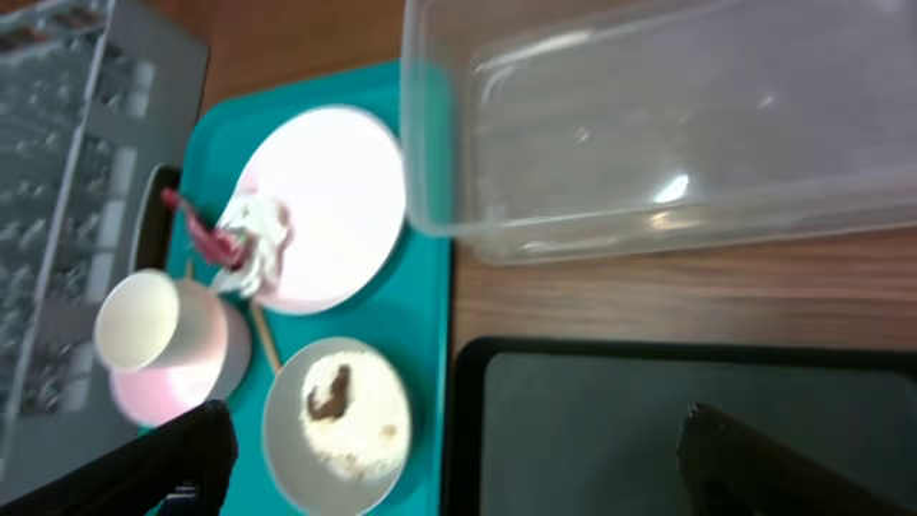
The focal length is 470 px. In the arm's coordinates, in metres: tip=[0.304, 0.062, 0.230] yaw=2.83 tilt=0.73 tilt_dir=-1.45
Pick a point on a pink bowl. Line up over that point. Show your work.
Pink bowl: at (158, 393)
Where the gripper would land: (579, 382)
Gap right in the image: about -0.355 m
Gap up in the image: about -0.017 m
Image right, in the arm's axes = (cos(yaw), sin(yaw)) = (cos(2.83), sin(2.83)) = (-0.952, 0.307)
Image up, in the arm's axes = (-sin(yaw), cos(yaw)) = (-0.307, -0.952)
Move = gap right * image right + gap up * image up = -0.355 * (-0.952, 0.307) + (-0.017) * (-0.307, -0.952) = (0.343, -0.093) m
Target = tip + move = (0.304, 0.062) + (0.343, -0.093) = (0.647, -0.031) m
Length of the move = sqrt(0.343^2 + (-0.093)^2) = 0.355 m
Already lined up (within 0.02 m)? 0.355 >= 0.02, so no
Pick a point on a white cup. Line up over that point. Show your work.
White cup: at (158, 320)
Where the gripper would land: (579, 382)
Gap right in the image: about -0.307 m
Gap up in the image: about 0.043 m
Image right, in the arm's axes = (cos(yaw), sin(yaw)) = (cos(2.83), sin(2.83)) = (-0.952, 0.307)
Image up, in the arm's axes = (-sin(yaw), cos(yaw)) = (-0.307, -0.952)
Move = gap right * image right + gap up * image up = -0.307 * (-0.952, 0.307) + 0.043 * (-0.307, -0.952) = (0.279, -0.135) m
Target = tip + move = (0.304, 0.062) + (0.279, -0.135) = (0.583, -0.073) m
Length of the move = sqrt(0.279^2 + (-0.135)^2) = 0.310 m
Already lined up (within 0.02 m)? 0.310 >= 0.02, so no
